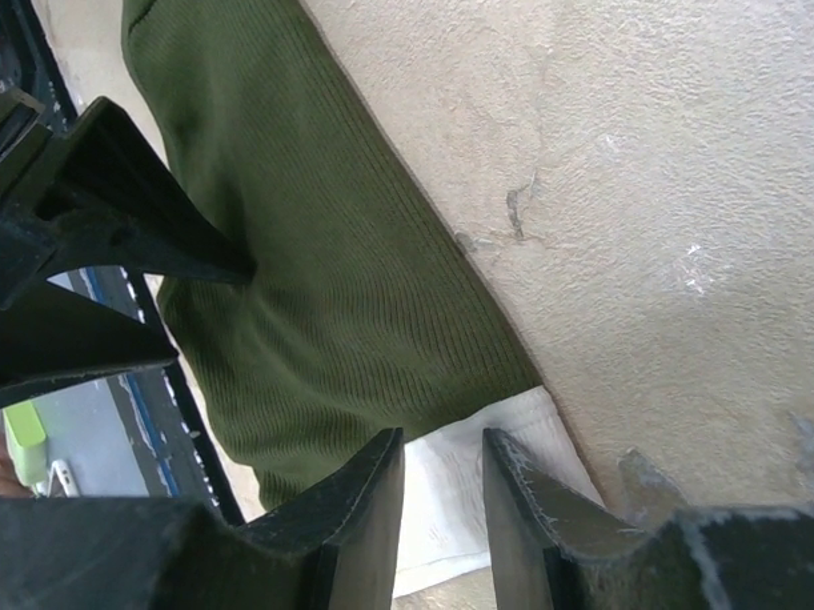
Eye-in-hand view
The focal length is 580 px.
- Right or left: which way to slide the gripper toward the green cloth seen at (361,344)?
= left
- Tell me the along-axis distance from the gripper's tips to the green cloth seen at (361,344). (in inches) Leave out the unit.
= 1.5
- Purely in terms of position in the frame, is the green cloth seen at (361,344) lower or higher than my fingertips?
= higher
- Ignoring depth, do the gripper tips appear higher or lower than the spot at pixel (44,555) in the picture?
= higher
